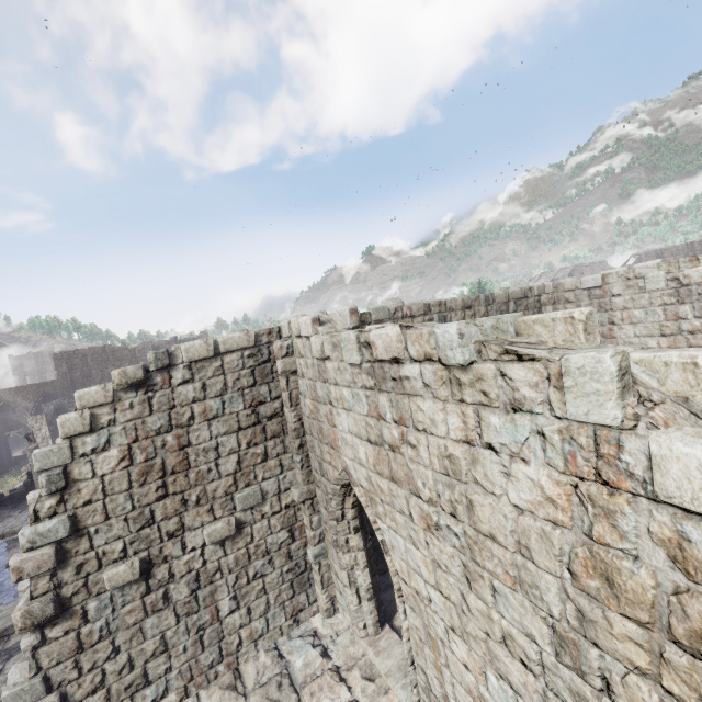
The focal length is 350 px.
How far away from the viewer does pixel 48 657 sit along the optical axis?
6.01m

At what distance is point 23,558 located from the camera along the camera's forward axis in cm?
585

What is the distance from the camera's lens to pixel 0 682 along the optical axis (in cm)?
820

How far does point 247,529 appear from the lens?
7.58 meters

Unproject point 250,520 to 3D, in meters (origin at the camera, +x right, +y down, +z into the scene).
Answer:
(-2.17, 3.67, 7.60)

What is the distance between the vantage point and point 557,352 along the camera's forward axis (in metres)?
2.63

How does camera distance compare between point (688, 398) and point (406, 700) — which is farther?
point (406, 700)

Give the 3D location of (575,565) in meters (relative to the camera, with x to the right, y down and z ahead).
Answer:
(1.64, 1.56, 2.56)

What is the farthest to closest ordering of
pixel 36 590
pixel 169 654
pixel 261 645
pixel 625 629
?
pixel 261 645, pixel 169 654, pixel 36 590, pixel 625 629

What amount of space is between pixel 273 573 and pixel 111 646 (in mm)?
3054

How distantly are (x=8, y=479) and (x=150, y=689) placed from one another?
4109 centimetres

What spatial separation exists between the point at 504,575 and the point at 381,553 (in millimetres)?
6835

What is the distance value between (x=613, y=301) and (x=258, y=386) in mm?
10545

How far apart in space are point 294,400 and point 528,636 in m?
5.47

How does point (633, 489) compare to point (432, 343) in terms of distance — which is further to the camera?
point (432, 343)

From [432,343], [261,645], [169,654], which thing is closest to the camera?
[432,343]

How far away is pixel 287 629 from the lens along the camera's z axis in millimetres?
8016

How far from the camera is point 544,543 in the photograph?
276 centimetres

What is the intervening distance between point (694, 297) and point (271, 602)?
12.6 metres

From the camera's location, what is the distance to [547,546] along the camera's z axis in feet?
8.99

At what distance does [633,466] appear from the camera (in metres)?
2.14

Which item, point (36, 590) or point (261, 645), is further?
point (261, 645)

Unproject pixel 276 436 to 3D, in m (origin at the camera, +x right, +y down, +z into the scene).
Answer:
(-1.65, 1.89, 7.80)
